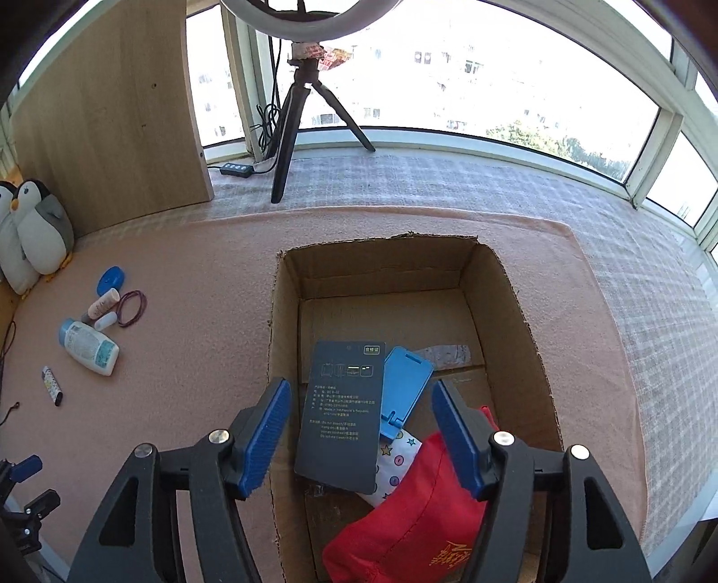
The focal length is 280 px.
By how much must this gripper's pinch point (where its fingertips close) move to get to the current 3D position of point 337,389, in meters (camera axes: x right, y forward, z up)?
(-0.016, 0.043, -0.014)

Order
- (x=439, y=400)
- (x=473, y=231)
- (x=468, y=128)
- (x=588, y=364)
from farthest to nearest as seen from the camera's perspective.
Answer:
(x=468, y=128) > (x=473, y=231) > (x=588, y=364) > (x=439, y=400)

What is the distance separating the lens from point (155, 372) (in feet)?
0.700

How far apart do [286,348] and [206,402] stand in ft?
0.317

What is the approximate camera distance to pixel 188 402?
202 mm

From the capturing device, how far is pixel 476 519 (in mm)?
99

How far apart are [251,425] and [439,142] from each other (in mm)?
505

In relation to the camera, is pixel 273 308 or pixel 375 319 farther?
pixel 375 319

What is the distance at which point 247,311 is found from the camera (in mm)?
249

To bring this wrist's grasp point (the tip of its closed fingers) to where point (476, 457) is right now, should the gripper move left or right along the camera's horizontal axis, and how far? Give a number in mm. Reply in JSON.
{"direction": "right", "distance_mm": 33}

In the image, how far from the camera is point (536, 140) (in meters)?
0.402

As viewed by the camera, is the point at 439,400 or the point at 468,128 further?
the point at 468,128

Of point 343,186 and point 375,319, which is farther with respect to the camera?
point 343,186

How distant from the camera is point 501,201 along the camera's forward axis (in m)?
0.348

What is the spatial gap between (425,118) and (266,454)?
53.1 centimetres

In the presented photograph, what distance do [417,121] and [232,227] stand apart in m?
0.367

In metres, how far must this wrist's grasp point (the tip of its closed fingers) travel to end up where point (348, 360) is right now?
0.055

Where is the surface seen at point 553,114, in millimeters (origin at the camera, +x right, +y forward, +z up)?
(386, 342, 394)

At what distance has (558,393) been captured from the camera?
20.3 centimetres

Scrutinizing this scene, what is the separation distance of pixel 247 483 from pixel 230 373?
175mm

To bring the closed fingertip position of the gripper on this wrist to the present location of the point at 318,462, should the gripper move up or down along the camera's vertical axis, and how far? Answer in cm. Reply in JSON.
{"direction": "down", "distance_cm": 5.4}

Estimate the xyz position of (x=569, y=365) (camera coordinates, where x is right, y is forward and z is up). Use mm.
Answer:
(210, 216, -54)

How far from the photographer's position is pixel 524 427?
6.33 inches

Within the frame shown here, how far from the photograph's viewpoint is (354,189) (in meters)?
0.349

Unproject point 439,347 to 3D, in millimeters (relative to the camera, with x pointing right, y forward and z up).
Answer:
(66, 224, -30)

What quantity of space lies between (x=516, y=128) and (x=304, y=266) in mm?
508

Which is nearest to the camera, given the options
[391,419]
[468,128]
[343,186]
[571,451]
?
[571,451]
